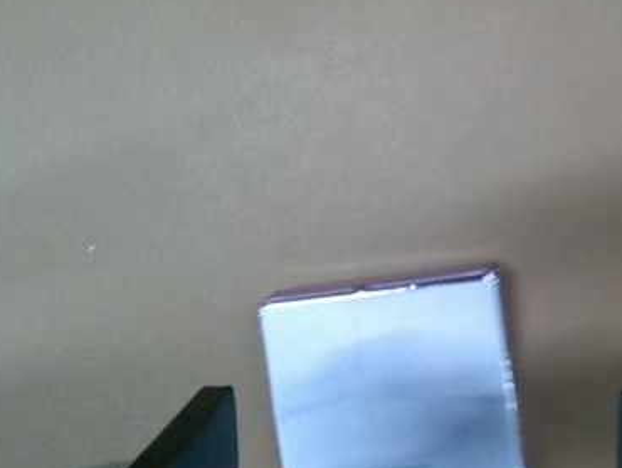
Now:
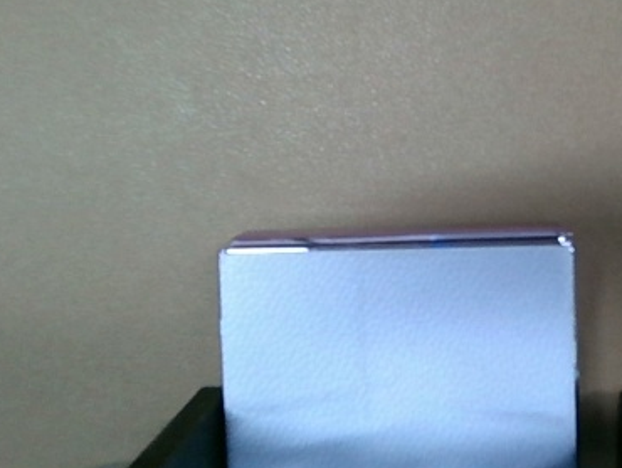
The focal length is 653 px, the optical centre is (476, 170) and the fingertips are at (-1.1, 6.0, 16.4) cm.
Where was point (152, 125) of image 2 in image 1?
[214, 211]
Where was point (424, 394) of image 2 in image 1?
[405, 390]
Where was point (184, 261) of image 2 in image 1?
[243, 306]
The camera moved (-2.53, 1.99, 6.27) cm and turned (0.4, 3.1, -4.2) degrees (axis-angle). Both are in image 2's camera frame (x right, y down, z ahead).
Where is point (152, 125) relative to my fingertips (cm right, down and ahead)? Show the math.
Match in image 1: (214, 211)
Lens distortion: small
Corrected for the turn = (214, 211) rotated by (-0.4, -3.1, 4.2) degrees = (169, 196)
Parallax in y = 196 - 125 = 71 px
Pixels from centre = 196 - 170 = 26 px
Depth = (focal length * move down - pixels from centre * move ahead) / parallax = (653 * 1.99 - 26 * 6.27) / 71 = (1299.47 - 163.02) / 71 = 1136.45 / 71 = 16.0 cm
Right of the camera = (x - centre x) * depth / focal length = (152 - 476) * 16.0 / 653 = -7.9 cm
Down from the camera = (y - centre y) * depth / focal length = (125 - 170) * 16.0 / 653 = -1.1 cm
Offset = (right, down, depth) - fingertips = (-7.9, -1.1, 16.0) - (-1.1, 6.0, 16.4) = (-6.8, -7.1, -0.4) cm
Between the fingers? no
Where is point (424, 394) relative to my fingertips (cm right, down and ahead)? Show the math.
Match in image 1: (405, 390)
Lens distortion: small
Corrected for the turn = (405, 390) rotated by (-0.4, -3.1, 4.2) degrees = (353, 390)
Parallax in x = 353 - 424 = -71 px
Pixels from centre = 353 - 476 = -123 px
Depth = (focal length * move right - pixels from centre * move ahead) / parallax = (653 * (-2.53) - (-123) * 6.27) / (-71) = (-1652.09 - (-771.21)) / (-71) = -880.88 / (-71) = 12.4 cm
Right of the camera = (x - centre x) * depth / focal length = (424 - 476) * 12.4 / 653 = -1.0 cm
Down from the camera = (y - centre y) * depth / focal length = (394 - 170) * 12.4 / 653 = 4.3 cm
Offset = (right, down, depth) - fingertips = (-1.0, 4.3, 12.4) - (-1.1, 6.0, 16.4) = (0.1, -1.7, -4.0) cm
Between the fingers? no
